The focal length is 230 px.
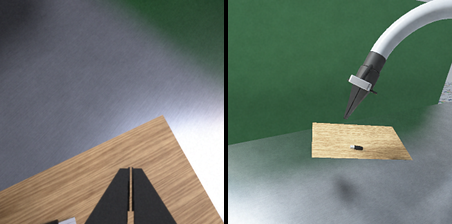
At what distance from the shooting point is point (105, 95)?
27.3 cm

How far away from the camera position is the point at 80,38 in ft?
0.969

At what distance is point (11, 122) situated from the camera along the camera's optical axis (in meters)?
0.247

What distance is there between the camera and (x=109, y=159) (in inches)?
9.76

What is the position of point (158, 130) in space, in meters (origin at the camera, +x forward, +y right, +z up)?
(0.268, 0.057, -0.022)

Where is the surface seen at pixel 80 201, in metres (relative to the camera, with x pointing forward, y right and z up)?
(0.230, -0.031, -0.090)

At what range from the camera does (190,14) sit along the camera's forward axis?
1.117 ft

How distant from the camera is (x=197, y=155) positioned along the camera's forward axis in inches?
10.41

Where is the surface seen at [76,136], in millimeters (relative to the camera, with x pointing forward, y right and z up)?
(252, -38, -27)

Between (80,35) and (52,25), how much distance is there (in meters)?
0.038

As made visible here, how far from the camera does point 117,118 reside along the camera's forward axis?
0.266m

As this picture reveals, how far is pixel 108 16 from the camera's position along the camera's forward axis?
314 millimetres

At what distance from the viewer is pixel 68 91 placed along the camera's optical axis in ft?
0.881
